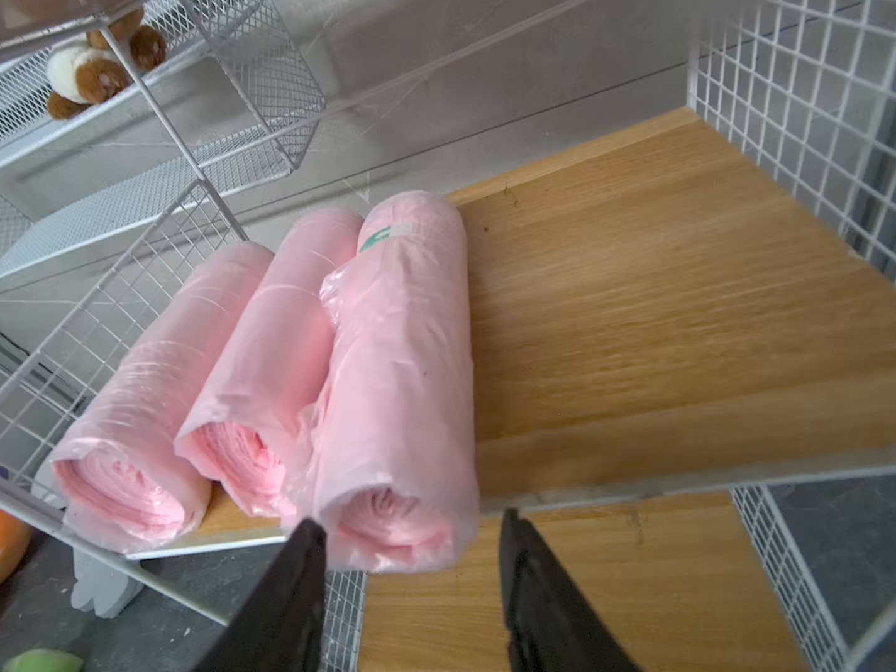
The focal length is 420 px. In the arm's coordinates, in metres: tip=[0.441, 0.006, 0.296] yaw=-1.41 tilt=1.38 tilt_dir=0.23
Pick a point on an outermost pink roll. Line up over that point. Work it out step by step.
Outermost pink roll: at (398, 337)
Where the gripper would land: (439, 561)
Offset right in the picture ~ -0.003 m
Offset up in the picture ~ 0.049 m
Picture right, in the arm's axes = (cos(yaw), sin(yaw)) = (cos(-1.41), sin(-1.41)) = (0.160, -0.987)
Picture up, in the arm's axes = (-sin(yaw), cos(yaw)) = (0.987, 0.160)
Move = offset right * picture right + offset up * picture up = -0.003 * (0.160, -0.987) + 0.049 * (0.987, 0.160) = (0.048, 0.011) m
Goal = tip + move = (0.441, 0.006) + (0.048, 0.011) = (0.489, 0.017) m
Distance to move = sqrt(0.048**2 + 0.011**2) = 0.049 m
Lined up to begin with (within 0.02 m)? 0.049 >= 0.02, so no
